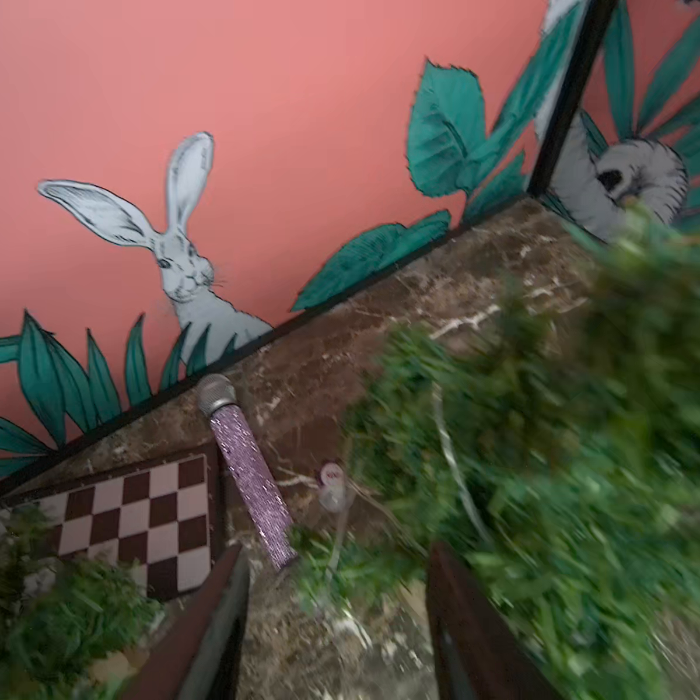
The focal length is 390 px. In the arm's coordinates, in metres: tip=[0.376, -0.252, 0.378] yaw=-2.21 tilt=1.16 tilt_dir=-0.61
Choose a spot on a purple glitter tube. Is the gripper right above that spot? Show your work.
Purple glitter tube: pixel (250, 472)
Spot straight below the gripper: (367, 655)
Gap right in the picture ~ -0.123 m
Gap up in the picture ~ 0.154 m
Picture right, in the arm's axes = (cos(yaw), sin(yaw)) = (cos(-2.21), sin(-2.21)) = (-0.597, -0.803)
Picture up, in the arm's axes = (-sin(yaw), cos(yaw)) = (0.803, -0.597)
Move = gap right * picture right + gap up * picture up = -0.123 * (-0.597, -0.803) + 0.154 * (0.803, -0.597) = (0.197, 0.007) m
Goal = tip + move = (0.376, -0.252) + (0.197, 0.007) = (0.573, -0.245) m
Distance to move = sqrt(0.197**2 + 0.007**2) = 0.197 m
Lined up (within 0.02 m)? 0.197 >= 0.02, so no
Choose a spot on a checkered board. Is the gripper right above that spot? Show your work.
Checkered board: pixel (142, 511)
Spot straight below the gripper: (367, 655)
Gap right in the picture ~ -0.242 m
Gap up in the picture ~ 0.119 m
Picture right, in the arm's axes = (cos(yaw), sin(yaw)) = (cos(-2.21), sin(-2.21)) = (-0.597, -0.803)
Picture up, in the arm's axes = (-sin(yaw), cos(yaw)) = (0.803, -0.597)
Move = gap right * picture right + gap up * picture up = -0.242 * (-0.597, -0.803) + 0.119 * (0.803, -0.597) = (0.240, 0.123) m
Goal = tip + move = (0.376, -0.252) + (0.240, 0.123) = (0.616, -0.129) m
Distance to move = sqrt(0.240**2 + 0.123**2) = 0.270 m
Lined up (within 0.02 m)? 0.270 >= 0.02, so no
